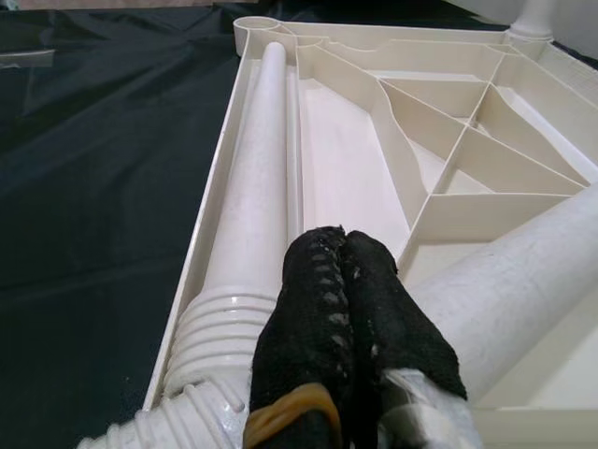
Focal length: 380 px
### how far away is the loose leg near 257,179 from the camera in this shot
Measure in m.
The z-distance from the camera to the loose leg near 257,179 is 0.165 meters.

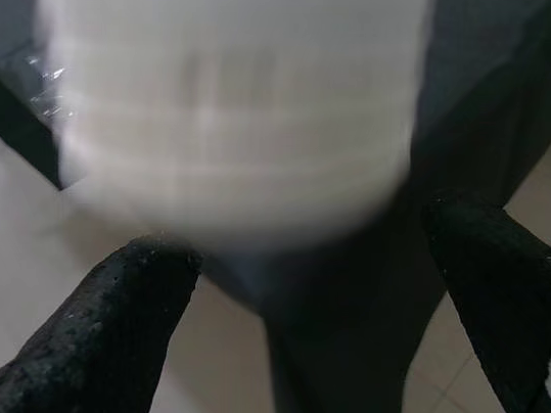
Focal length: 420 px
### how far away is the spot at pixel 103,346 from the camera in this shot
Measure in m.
The z-distance from the camera to the spot at pixel 103,346 is 0.063 meters.

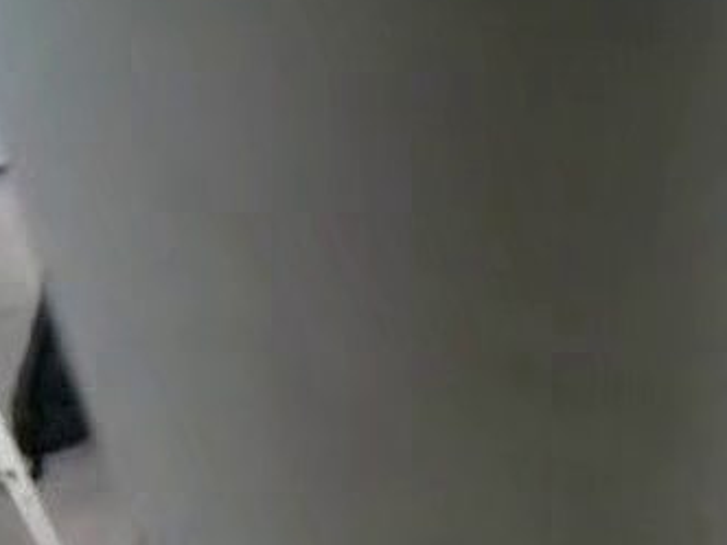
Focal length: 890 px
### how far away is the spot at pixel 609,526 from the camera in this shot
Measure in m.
The z-distance from the camera to the spot at pixel 609,526 is 0.060 meters.

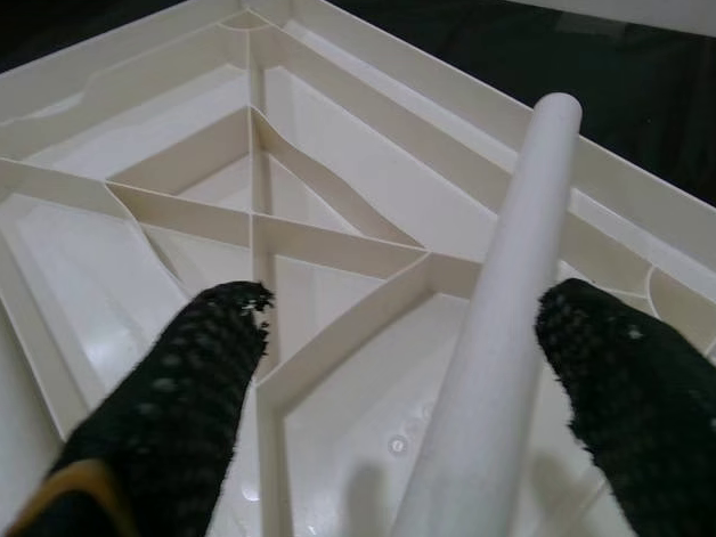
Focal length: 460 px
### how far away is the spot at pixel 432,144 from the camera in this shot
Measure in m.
The z-distance from the camera to the spot at pixel 432,144 is 0.250 meters.

